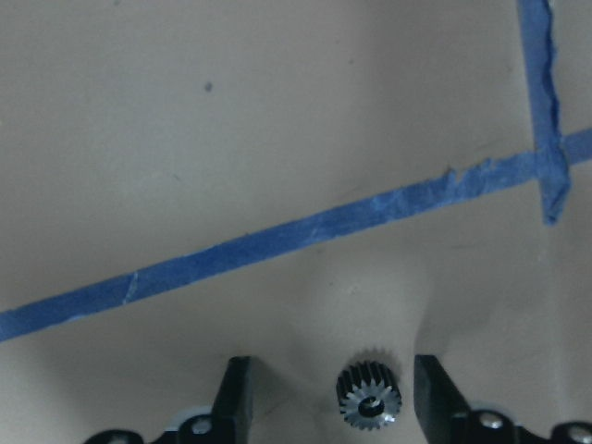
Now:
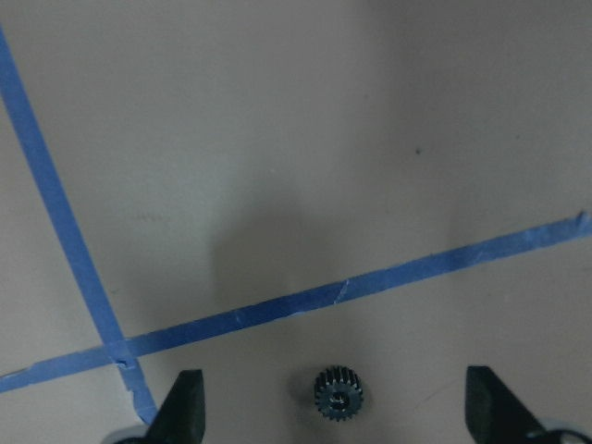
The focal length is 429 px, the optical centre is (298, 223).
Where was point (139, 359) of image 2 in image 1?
out of view
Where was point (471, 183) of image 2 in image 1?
[290, 134]
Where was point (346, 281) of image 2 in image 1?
[134, 274]
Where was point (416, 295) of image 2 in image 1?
[234, 288]
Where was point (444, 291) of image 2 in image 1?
[271, 282]
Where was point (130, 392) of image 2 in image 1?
out of view
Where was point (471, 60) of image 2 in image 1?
out of view
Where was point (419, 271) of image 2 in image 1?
[233, 257]
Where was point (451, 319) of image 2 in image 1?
[285, 317]
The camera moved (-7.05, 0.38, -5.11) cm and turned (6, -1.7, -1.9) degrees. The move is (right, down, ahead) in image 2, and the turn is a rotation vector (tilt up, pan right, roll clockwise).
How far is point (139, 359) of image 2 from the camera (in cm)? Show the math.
Same point in image 1: out of view, so can't triangulate
Estimated depth ~ 19.6 cm
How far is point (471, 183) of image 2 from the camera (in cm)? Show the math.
Same point in image 1: (290, 134)
Lens distortion: small
With the camera's turn undone = (290, 134) rotated by (-6, 1.7, 1.9) degrees = (305, 180)
Disparity in x = 305 - 471 = -166 px
Pixels from centre = 305 - 298 = 7 px
Depth = (focal length * move right - pixels from centre * move ahead) / disparity = (429 * (-7.05) - 7 * (-5.11)) / (-166) = (-3024.45 - (-35.77)) / (-166) = -2988.68 / (-166) = 18.0 cm
